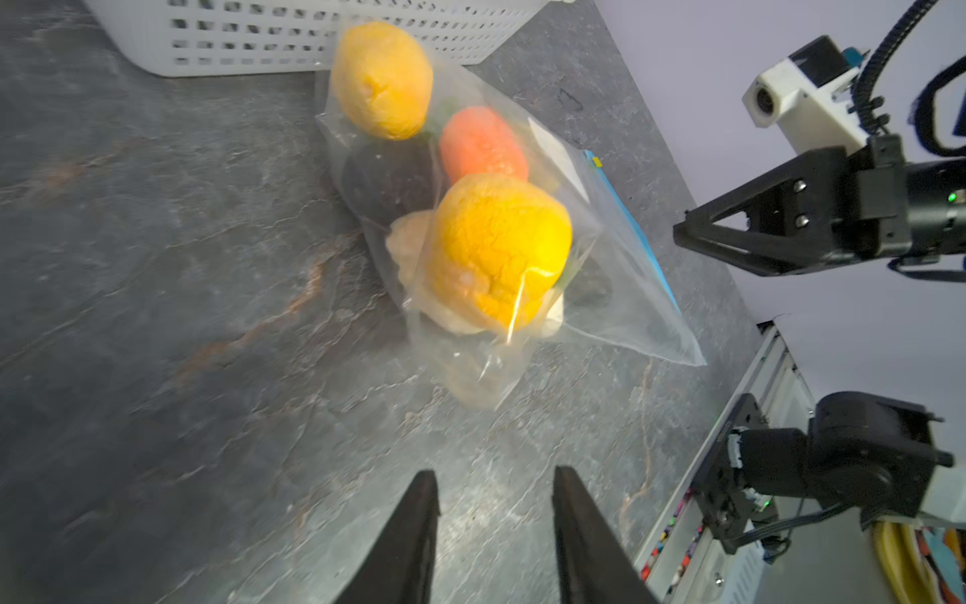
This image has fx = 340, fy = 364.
Q: Which is further off, the round yellow fruit at (501,235) or the white perforated basket at (179,39)?
A: the white perforated basket
Q: What's the round yellow fruit at (501,235)'s width?
A: 0.053 metres
Q: Need depth of the food at (380,66) from the camera.
A: 0.168 metres
